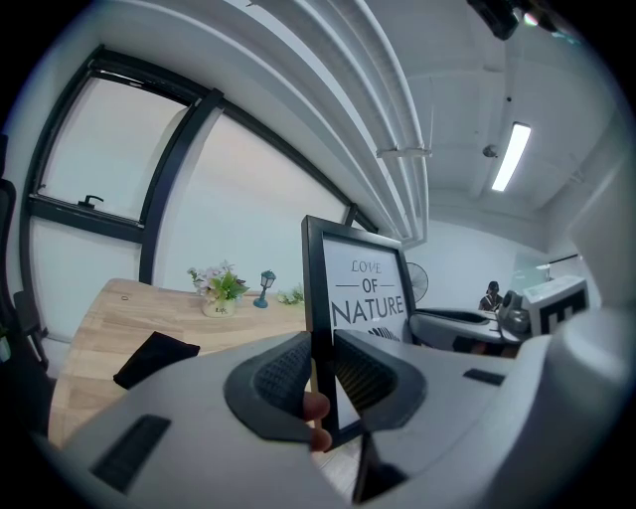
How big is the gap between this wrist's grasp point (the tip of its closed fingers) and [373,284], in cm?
6.3

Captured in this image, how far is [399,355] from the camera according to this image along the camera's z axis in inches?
2.56

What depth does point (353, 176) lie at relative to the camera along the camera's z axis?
117.0 cm

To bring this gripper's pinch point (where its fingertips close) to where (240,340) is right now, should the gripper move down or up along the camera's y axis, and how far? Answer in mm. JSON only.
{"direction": "down", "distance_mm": 222}

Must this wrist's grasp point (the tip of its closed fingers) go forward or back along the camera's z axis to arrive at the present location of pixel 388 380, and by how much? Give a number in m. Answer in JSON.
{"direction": "back", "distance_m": 0.056}

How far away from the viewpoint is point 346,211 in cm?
178.2

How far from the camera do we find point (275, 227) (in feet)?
3.803

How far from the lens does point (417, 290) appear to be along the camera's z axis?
7.521ft

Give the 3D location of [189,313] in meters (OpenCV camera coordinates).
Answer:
(-0.464, 0.205, 0.405)

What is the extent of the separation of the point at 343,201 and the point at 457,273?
2.562 metres

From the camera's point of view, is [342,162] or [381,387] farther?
[342,162]

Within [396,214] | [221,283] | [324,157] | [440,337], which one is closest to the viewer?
[440,337]

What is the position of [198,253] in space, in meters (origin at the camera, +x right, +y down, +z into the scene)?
(-0.772, -0.018, 0.784)

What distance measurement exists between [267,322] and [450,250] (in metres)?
3.321

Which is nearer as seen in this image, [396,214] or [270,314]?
[270,314]

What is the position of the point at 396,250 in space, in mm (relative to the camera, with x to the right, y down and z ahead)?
(96, -7, 177)

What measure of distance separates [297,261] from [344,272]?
4.313 feet

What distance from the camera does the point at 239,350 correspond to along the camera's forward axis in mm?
70

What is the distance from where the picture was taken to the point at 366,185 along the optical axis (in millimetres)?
1362

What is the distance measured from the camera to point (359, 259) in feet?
0.484

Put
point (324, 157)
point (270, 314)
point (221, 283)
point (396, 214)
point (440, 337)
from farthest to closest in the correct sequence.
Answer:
point (396, 214) → point (324, 157) → point (270, 314) → point (221, 283) → point (440, 337)

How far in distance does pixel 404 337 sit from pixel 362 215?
1.996 metres

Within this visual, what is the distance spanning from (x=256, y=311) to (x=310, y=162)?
1207mm

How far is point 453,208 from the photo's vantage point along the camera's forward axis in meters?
2.439

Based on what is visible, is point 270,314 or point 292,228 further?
point 292,228

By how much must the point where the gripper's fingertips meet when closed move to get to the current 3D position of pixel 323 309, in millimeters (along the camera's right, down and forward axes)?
(-6, -10, 5)

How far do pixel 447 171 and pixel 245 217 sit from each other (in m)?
3.426
